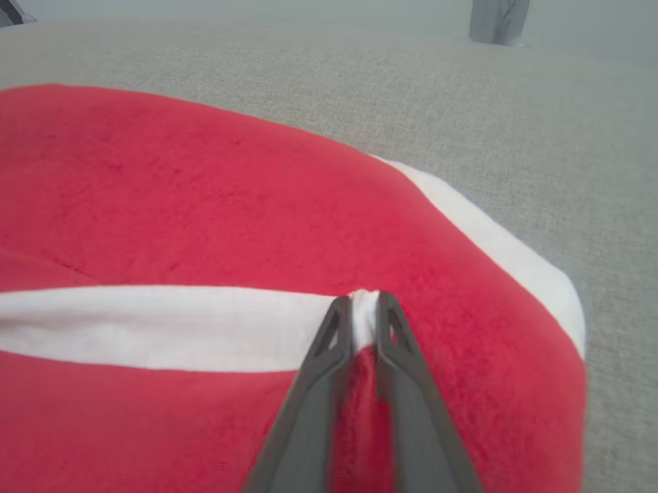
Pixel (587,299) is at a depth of 97 mm.
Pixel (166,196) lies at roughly 132 mm from the camera.
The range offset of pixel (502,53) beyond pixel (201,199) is 74 mm.
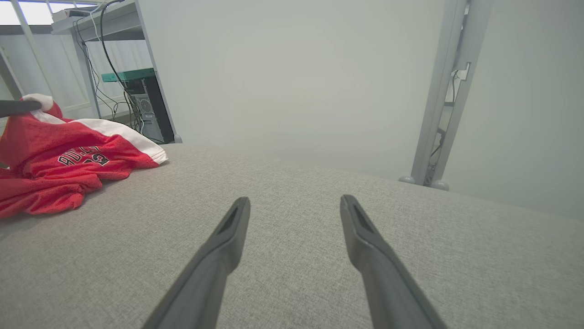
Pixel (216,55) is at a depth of 704 mm.
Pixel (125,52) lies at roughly 2272 mm from the camera.
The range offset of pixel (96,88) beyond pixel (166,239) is 1685 mm.
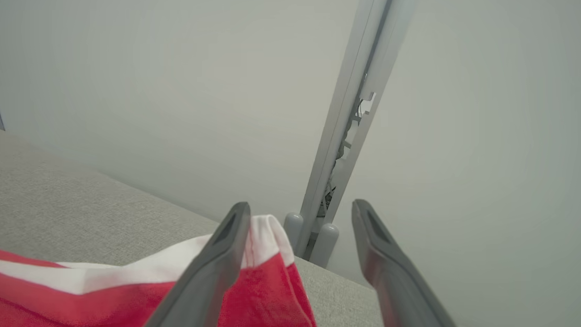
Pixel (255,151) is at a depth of 512 mm.
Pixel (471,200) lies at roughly 397 mm from the camera.
